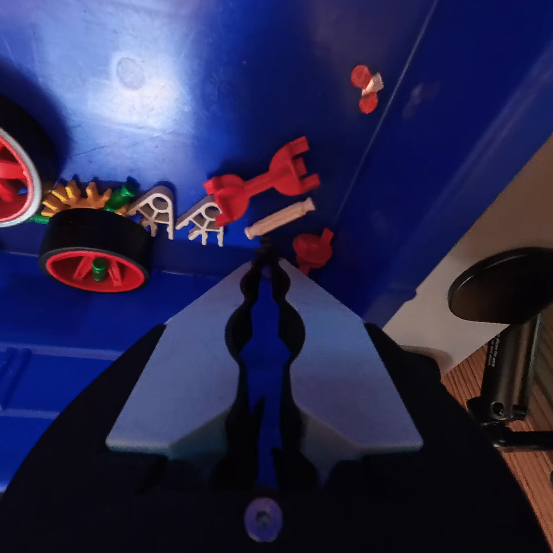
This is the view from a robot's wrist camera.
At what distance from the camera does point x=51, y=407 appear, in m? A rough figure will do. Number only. 0.12
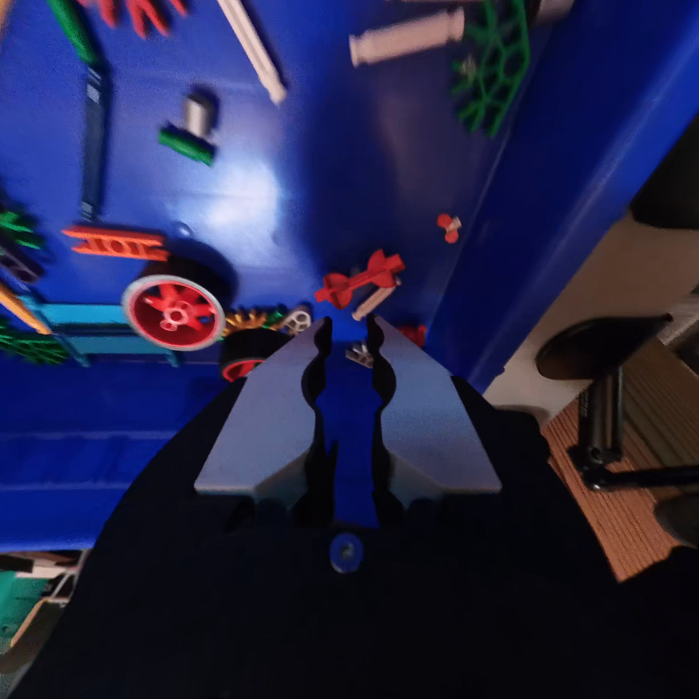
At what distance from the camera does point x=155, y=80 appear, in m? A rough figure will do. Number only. 0.09
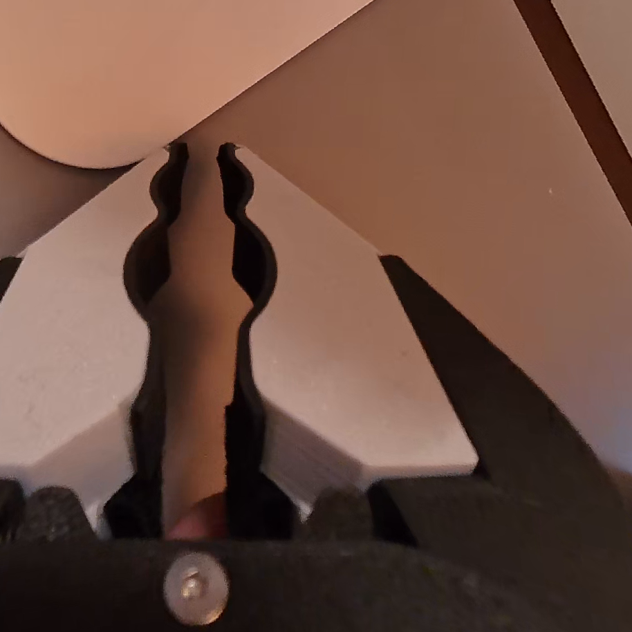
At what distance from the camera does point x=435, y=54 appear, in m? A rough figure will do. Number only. 0.20
